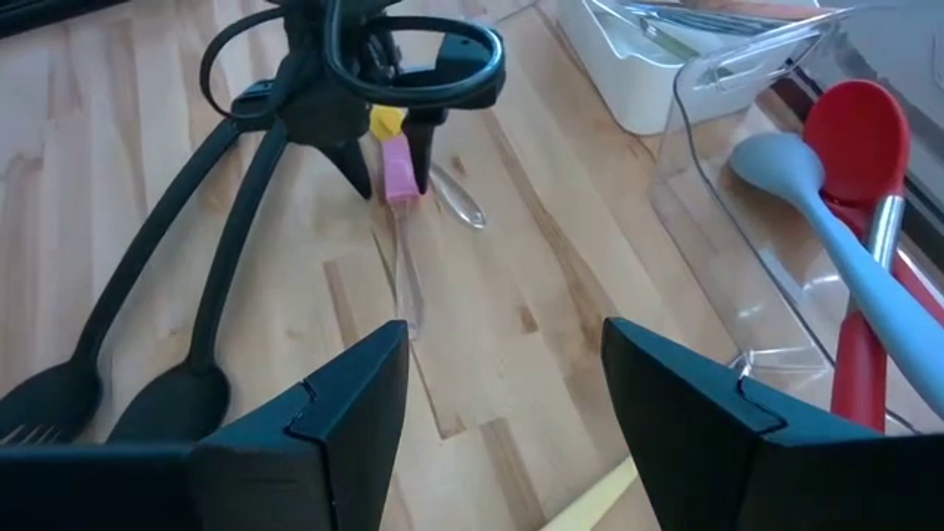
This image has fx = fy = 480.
[request] In the camera on the hand, the light-blue spoon at column 775, row 161 is how much up or down from the gripper center line?
[reply] Up 0.5 centimeters
[request] In the camera on the hand, the long black spoon at column 174, row 413 is how much up or down from the gripper center line?
[reply] Down 14.3 centimeters
[request] In the camera on the hand, the black spoon handle at column 201, row 360 is how much up or down from the gripper center line?
[reply] Down 12.5 centimeters
[request] how far left-right is the long black spoon at column 174, row 413 relative to the hand
[reply] Left 19.9 centimeters
[request] How far do the fingertips need to slide left or right to match up with the black spoon handle at column 201, row 360?
[reply] Left 19.6 centimeters
[request] how far left or right do the fingers have to go to be in line with the light-blue spoon at column 775, row 161
[reply] Right 19.7 centimeters
